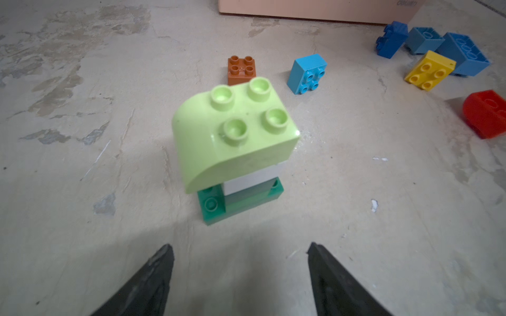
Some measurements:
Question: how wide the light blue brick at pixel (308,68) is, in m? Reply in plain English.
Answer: The light blue brick at pixel (308,68) has a width of 0.033 m.

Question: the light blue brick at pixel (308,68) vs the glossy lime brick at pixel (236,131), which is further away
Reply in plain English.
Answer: Depth comparison of the light blue brick at pixel (308,68) and the glossy lime brick at pixel (236,131): the farther is the light blue brick.

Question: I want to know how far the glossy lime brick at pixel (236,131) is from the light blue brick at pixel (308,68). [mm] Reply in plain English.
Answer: The 3D distance between the glossy lime brick at pixel (236,131) and the light blue brick at pixel (308,68) comes to 151 mm.

